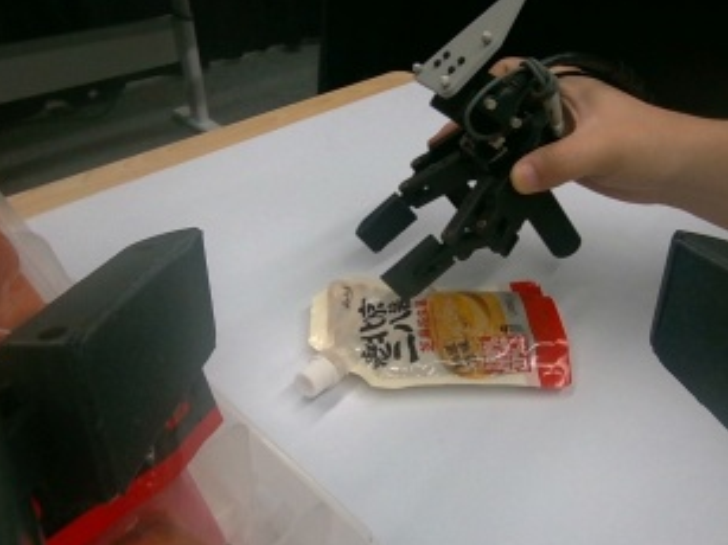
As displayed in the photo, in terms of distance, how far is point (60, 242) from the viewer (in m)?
0.400

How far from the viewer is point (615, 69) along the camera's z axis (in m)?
0.300

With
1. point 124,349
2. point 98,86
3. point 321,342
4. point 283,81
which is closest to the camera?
point 124,349

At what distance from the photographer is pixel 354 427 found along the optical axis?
0.944 ft

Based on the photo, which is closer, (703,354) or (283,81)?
(703,354)

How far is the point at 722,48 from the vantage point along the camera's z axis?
0.877 m

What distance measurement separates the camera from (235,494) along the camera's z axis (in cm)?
23.6

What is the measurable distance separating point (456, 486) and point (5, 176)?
6.102 feet

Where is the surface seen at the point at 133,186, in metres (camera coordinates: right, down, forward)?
(-0.200, -0.076, 0.463)

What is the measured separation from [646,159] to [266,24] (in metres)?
2.532

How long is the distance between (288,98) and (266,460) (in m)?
2.150

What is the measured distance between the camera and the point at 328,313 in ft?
1.103

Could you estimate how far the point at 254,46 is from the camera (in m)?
2.488

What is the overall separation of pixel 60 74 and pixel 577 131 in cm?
177.6

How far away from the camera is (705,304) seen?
81mm

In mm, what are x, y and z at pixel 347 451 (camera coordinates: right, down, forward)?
(-9, 96, 277)

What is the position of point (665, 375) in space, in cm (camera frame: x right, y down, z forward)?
(19.7, 6.8, 32.2)

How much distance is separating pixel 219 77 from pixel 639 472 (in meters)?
2.415

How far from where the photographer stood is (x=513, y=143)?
29.0 centimetres

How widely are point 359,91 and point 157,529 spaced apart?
0.617m

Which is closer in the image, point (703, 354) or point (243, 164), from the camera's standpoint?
point (703, 354)

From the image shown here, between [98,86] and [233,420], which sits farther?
[98,86]

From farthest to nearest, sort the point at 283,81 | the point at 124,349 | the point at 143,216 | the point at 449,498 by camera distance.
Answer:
the point at 283,81 > the point at 143,216 > the point at 449,498 > the point at 124,349
